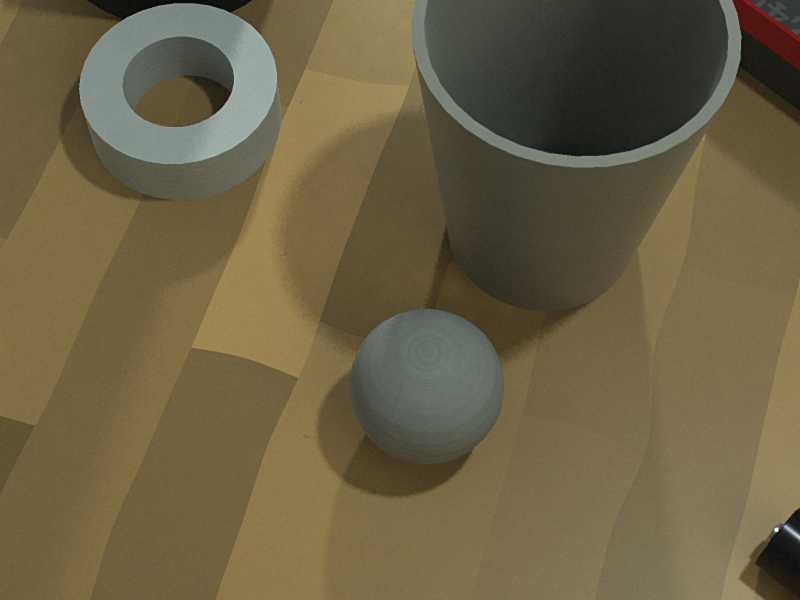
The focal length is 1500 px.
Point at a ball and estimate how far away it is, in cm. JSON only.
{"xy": [426, 386], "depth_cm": 36.6}
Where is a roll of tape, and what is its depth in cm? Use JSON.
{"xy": [161, 58], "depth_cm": 44.6}
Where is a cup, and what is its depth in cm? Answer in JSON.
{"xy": [570, 106], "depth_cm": 42.3}
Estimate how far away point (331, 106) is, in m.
0.451
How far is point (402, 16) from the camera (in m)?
0.467
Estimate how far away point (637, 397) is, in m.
0.407
